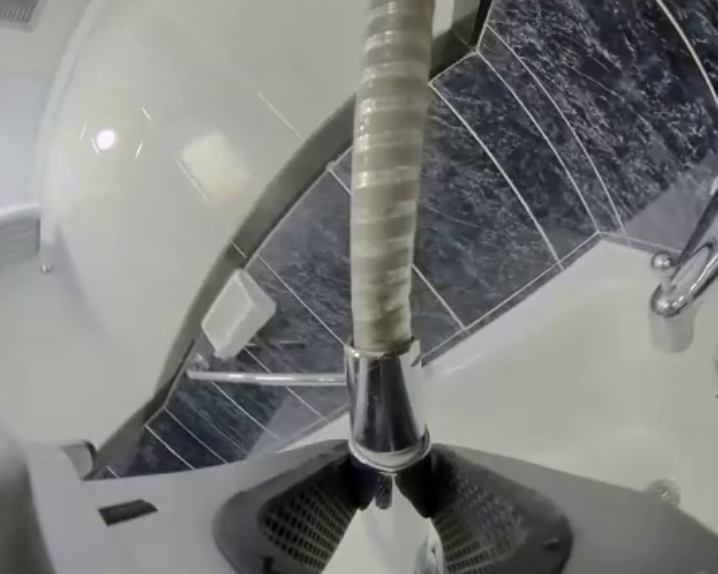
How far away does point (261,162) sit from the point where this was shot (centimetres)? about 45.5 centimetres
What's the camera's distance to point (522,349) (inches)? about 13.5 inches
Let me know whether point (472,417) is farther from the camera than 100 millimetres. yes
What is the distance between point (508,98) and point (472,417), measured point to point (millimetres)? about 548 millimetres
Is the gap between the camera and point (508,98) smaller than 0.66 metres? yes
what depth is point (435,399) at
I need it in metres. about 0.423 metres
